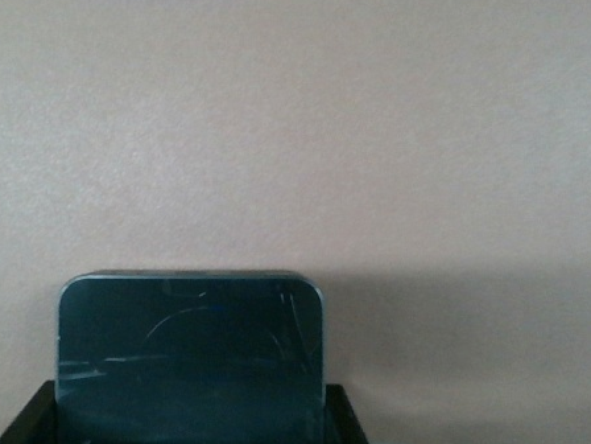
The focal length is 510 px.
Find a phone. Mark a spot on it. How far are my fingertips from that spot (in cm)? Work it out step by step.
Where the fingertips would meet: at (197, 403), depth ≈ 16.4 cm
Phone: at (191, 386), depth ≈ 13.8 cm
Forward = object depth - fingertip depth = 13.8 - 16.4 = -2.6 cm
Right of the fingertips ≈ 0.0 cm
Down from the fingertips ≈ -1.4 cm
Total distance = √(forward² + right² + down²) = √((-2.6)² + 0.0² + (-1.4)²) = 3.0 cm
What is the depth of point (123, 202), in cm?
15.7
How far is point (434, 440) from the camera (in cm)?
15.1
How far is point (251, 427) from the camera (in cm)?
13.7
